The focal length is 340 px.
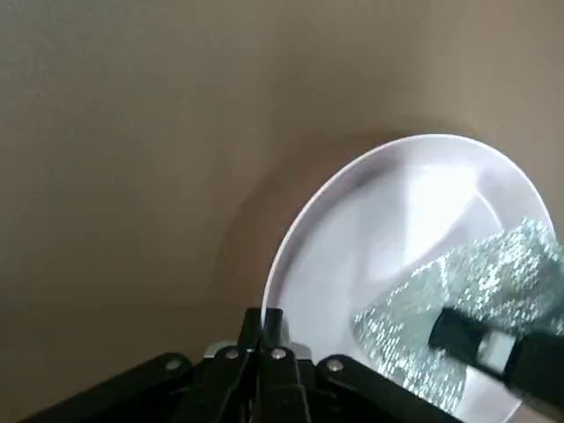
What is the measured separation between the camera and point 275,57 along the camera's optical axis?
0.16 meters

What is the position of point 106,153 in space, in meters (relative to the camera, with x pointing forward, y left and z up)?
(0.139, 0.072, 0.026)

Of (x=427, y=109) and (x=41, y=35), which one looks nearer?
(x=41, y=35)

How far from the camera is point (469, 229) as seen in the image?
0.640ft

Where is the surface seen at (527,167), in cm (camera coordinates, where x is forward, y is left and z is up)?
(21.1, -15.2, 3.0)

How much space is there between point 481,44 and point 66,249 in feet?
0.77

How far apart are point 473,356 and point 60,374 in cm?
19.1

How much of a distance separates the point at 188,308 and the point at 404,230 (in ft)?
0.38

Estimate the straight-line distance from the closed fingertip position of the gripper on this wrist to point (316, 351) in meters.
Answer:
0.03

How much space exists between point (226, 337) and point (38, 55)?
5.52 inches

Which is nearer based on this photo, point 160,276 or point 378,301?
point 160,276

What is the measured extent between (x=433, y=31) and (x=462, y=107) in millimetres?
44

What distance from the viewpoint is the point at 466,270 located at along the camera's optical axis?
0.19 meters

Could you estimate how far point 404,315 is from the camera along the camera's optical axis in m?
0.18

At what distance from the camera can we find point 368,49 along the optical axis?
169 millimetres

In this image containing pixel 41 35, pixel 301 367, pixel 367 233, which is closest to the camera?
pixel 301 367

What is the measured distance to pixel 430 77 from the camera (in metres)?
0.18

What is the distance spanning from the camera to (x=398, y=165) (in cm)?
17.4

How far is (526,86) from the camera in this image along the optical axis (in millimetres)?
204

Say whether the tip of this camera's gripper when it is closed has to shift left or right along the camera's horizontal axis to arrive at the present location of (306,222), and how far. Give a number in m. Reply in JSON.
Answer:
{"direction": "right", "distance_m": 0.019}

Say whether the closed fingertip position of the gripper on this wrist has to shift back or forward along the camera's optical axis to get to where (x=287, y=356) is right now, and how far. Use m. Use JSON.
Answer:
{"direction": "back", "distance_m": 0.049}

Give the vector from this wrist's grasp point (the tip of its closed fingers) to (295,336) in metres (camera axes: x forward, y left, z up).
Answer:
(0.007, -0.014, -0.006)

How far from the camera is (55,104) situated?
0.431 feet

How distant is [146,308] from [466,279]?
0.17 meters

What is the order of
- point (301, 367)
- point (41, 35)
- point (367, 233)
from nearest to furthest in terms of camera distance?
point (301, 367) → point (41, 35) → point (367, 233)

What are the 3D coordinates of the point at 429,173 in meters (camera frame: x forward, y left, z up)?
(0.181, -0.077, 0.023)

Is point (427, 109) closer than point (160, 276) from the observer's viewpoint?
No
